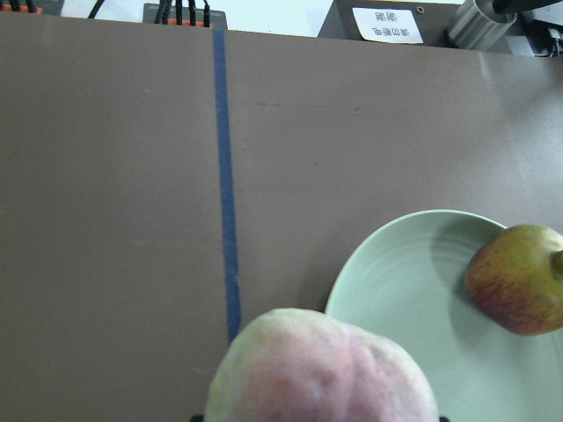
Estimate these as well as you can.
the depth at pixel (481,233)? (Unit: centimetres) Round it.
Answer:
About 33 cm.
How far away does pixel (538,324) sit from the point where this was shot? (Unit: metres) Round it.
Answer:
About 0.27 m.
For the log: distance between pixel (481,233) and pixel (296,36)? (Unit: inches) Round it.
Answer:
About 9 in.
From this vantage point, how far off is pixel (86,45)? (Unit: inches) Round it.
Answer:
About 13 in.
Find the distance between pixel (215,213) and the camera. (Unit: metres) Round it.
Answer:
About 0.30 m.
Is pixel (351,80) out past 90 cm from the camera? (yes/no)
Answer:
No.
